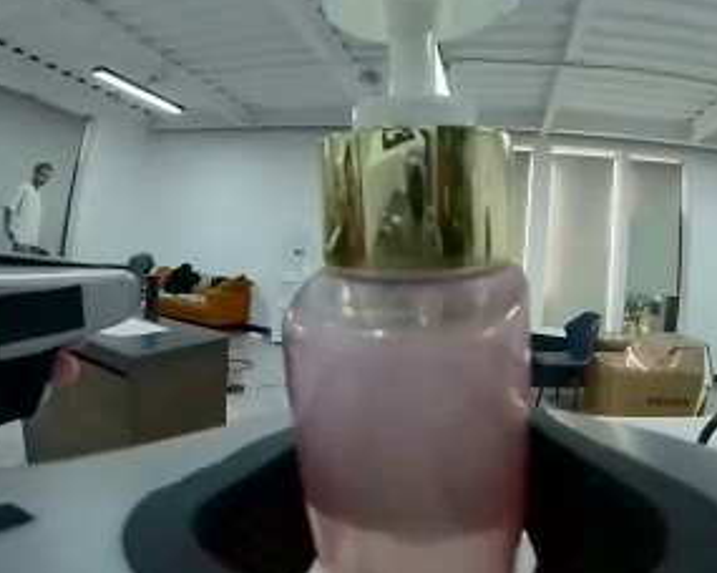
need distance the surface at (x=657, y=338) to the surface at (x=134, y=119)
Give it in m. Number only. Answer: 7.35
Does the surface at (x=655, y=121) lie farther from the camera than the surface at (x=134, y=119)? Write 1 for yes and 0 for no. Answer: 0
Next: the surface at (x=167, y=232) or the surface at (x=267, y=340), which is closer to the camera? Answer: surface at (x=267, y=340)
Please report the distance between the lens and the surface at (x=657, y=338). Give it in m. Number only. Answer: 2.68
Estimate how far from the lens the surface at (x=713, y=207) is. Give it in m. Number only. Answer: 3.25
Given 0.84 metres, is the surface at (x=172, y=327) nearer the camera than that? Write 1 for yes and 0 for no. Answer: 0
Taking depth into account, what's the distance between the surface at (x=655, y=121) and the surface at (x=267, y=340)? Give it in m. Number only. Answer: 5.36
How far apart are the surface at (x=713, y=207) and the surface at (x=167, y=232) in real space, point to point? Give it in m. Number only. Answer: 7.53
